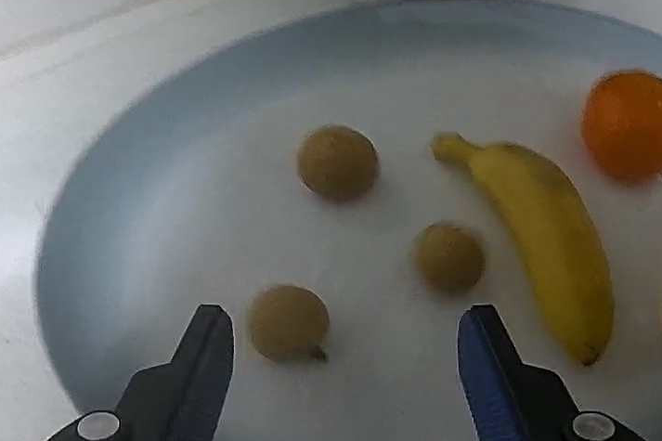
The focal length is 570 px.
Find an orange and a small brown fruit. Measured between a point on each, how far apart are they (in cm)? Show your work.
Orange: at (633, 126), depth ≈ 19.8 cm
Small brown fruit: at (290, 321), depth ≈ 15.7 cm
Difference in the image plane ≈ 13.9 cm
Depth difference = 19.8 - 15.7 = 4.1 cm
Total distance = sqrt(difference in the image plane^2 + depth difference^2) = sqrt(13.9^2 + 4.1^2) = 14.5 cm
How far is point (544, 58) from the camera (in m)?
0.259
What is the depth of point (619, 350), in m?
0.168
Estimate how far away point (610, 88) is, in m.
0.207
